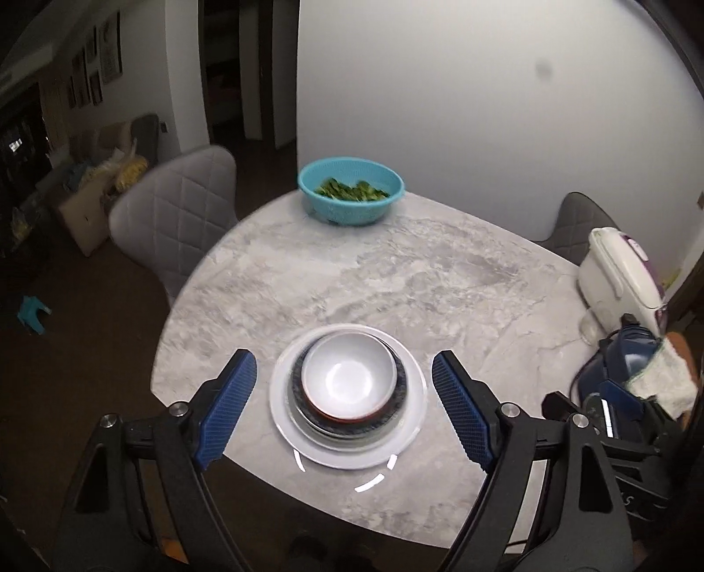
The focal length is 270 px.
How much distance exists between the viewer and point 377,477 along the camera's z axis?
302 millimetres

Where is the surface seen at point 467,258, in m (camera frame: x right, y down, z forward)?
(0.301, -0.057, 0.607)

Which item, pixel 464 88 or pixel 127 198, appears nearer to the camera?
pixel 127 198

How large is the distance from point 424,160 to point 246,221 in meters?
0.832

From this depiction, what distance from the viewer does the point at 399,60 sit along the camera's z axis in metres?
0.806

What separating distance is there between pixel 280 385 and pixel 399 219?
1.660ft

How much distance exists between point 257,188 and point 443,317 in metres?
2.120

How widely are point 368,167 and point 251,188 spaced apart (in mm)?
1768

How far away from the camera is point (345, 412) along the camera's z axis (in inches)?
12.00

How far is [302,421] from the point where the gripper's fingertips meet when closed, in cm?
25.2

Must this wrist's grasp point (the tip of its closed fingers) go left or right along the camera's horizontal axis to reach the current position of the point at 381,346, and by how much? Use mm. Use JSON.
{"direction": "right", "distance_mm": 49}

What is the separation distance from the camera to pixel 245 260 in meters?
0.568

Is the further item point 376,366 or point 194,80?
point 194,80

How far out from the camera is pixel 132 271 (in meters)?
1.566

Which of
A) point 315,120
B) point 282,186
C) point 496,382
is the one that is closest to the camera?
point 496,382

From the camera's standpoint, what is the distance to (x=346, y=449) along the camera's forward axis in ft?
1.033

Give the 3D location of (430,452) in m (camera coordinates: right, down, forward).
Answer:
(0.128, 0.250, 0.325)

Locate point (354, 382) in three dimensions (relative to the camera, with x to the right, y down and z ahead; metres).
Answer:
(0.015, 0.133, 0.342)

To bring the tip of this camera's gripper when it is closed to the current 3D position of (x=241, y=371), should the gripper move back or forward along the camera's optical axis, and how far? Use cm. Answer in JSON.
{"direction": "back", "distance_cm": 2.8}

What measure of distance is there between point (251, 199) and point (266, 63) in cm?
156.3

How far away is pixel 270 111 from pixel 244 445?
298.9 cm

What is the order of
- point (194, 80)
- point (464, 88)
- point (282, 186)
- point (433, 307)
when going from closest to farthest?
point (433, 307), point (464, 88), point (194, 80), point (282, 186)

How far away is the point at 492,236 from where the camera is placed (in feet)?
2.218

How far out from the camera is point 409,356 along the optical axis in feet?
1.337

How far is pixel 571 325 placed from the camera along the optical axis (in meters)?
0.475

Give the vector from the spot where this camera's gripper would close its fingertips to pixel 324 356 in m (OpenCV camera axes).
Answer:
(-0.024, 0.065, 0.223)

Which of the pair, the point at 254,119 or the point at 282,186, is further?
the point at 254,119
